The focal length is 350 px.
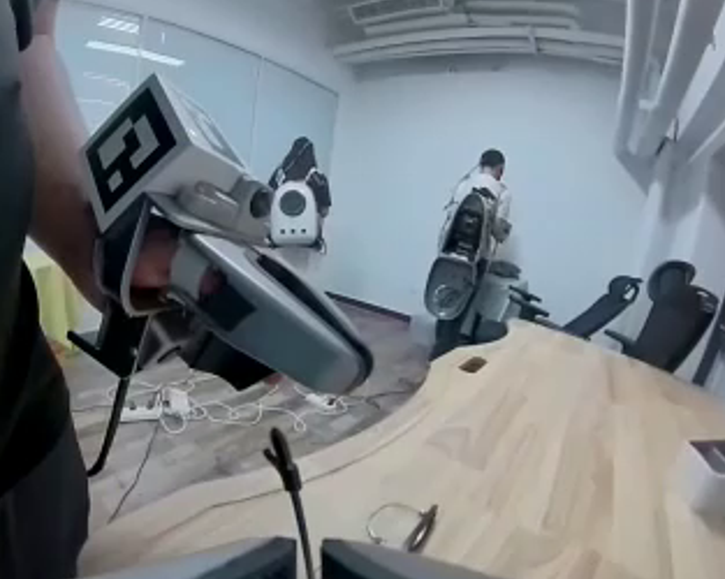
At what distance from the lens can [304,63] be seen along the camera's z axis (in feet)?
10.901

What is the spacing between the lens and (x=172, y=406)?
149.4 centimetres

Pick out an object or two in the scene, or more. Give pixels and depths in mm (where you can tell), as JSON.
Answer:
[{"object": "lenses", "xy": [404, 526], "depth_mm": 257}, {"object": "glasses", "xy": [290, 506]}]

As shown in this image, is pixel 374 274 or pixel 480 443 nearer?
pixel 480 443

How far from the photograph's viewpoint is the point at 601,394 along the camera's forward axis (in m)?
0.669

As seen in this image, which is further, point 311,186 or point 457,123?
point 457,123

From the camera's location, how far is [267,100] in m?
3.098

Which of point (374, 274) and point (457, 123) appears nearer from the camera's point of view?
point (457, 123)

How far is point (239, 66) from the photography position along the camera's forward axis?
275.6 centimetres

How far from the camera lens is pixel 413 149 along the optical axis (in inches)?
143.43

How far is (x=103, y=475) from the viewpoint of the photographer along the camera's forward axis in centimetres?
98.2

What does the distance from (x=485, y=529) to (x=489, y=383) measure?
1.231 ft

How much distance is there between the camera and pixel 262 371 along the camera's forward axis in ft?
0.663

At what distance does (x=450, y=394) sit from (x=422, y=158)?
135.82 inches

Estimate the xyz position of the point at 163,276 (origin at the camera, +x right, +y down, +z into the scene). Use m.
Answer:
(-0.102, -0.010, 0.165)

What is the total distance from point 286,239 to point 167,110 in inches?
104.47

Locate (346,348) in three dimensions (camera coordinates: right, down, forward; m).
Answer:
(-0.007, 0.027, 0.159)

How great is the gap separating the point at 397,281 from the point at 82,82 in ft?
10.759
